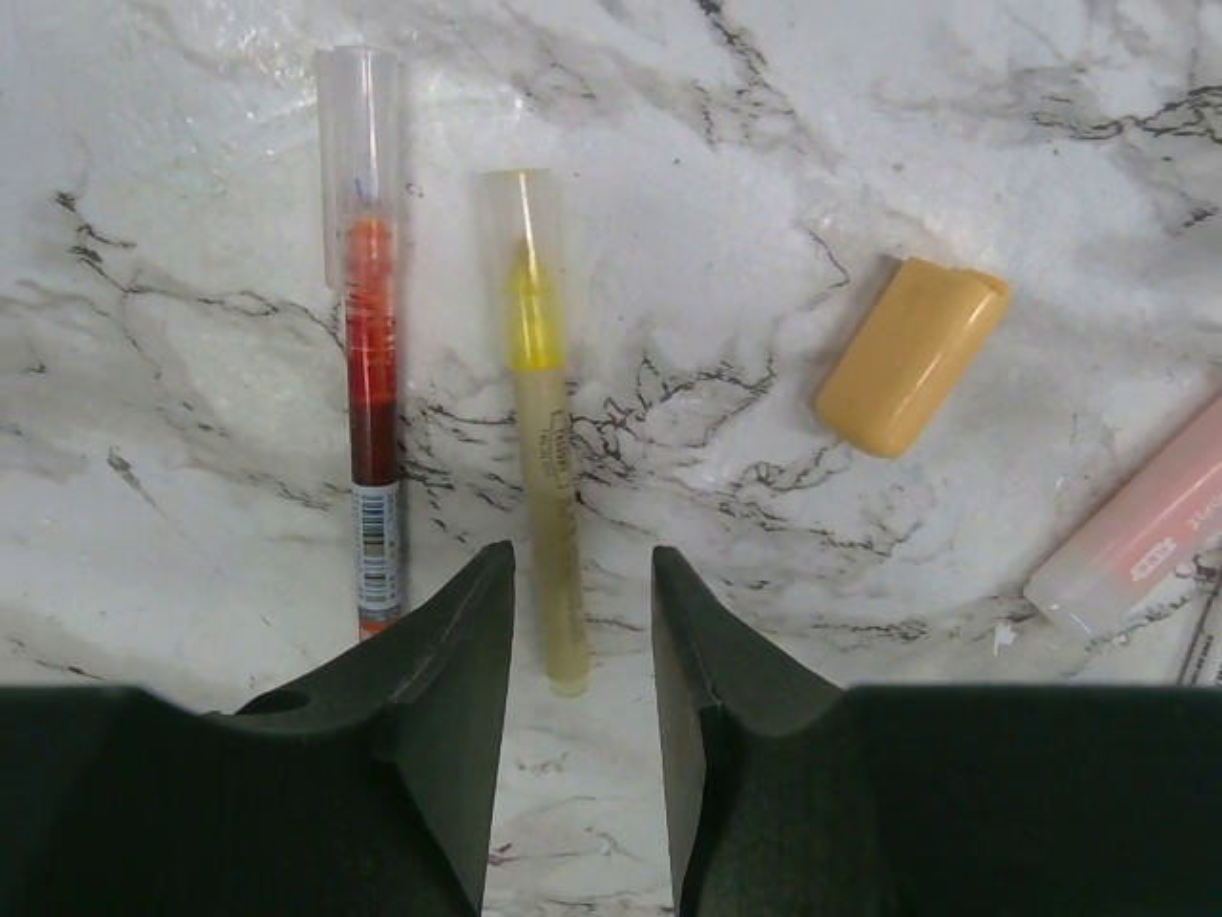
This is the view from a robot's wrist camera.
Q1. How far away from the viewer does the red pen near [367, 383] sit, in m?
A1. 0.153

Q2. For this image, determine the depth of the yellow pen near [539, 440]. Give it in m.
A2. 0.162

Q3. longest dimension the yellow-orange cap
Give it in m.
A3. 0.041

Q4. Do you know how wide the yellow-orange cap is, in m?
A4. 0.023

